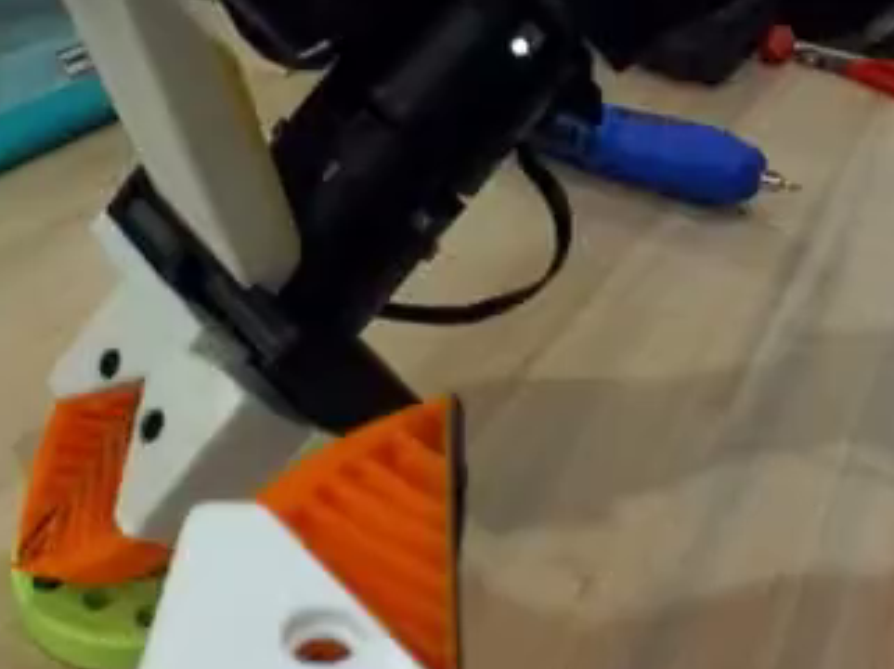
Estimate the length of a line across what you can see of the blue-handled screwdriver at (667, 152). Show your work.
Actual span: about 4.4 cm
Opposite edges: (658, 191), (675, 121)
Span in the image = sqrt((675 - 658)^2 + (191 - 121)^2) = 72 px
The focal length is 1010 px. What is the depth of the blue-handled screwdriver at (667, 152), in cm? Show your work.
Depth = focal length * actual span / span in the image = 1010 * 4.4 / 72 = 61.7 cm
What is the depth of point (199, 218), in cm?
26.7
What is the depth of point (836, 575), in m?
0.396
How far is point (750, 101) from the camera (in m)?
0.793
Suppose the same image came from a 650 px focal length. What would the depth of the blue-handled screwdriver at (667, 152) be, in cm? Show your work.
Depth = focal length * actual span / span in the image = 650 * 4.4 / 72 = 39.7 cm
